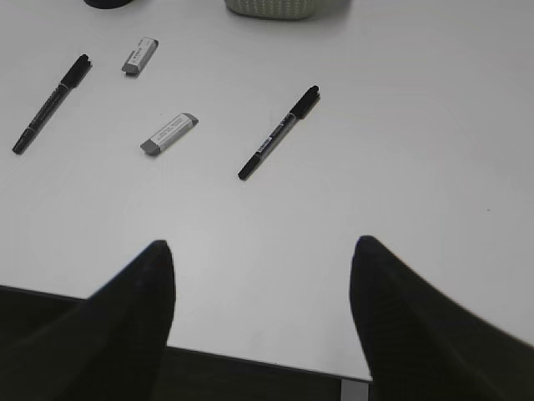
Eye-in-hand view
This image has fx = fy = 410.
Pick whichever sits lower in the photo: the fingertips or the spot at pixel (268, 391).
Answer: The spot at pixel (268, 391) is lower in the photo.
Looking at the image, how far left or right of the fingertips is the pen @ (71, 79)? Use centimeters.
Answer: From here, 20.5 cm to the left.
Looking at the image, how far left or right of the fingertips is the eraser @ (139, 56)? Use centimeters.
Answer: From here, 13.4 cm to the left.
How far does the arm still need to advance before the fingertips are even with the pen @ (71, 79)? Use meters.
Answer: Roughly 0.365 m ahead of the tips.
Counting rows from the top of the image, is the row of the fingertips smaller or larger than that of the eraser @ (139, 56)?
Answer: The row number is larger for the fingertips.
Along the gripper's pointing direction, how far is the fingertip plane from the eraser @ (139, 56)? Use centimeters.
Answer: Roughly 38.9 cm.
